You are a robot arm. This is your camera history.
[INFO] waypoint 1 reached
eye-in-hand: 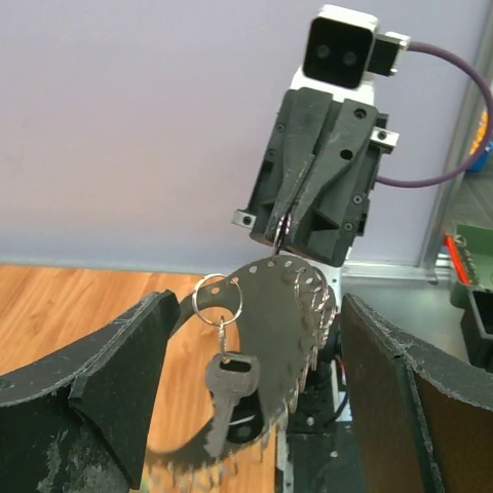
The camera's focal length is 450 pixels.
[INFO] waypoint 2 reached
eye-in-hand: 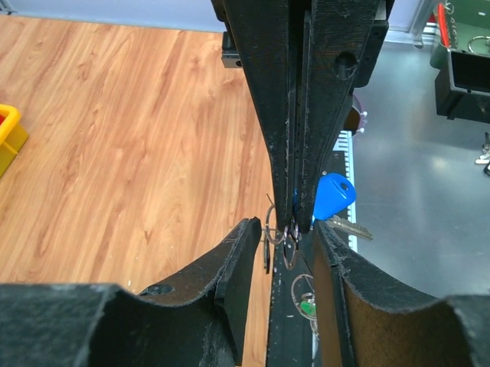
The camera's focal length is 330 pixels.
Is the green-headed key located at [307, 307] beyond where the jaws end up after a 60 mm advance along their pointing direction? Yes.
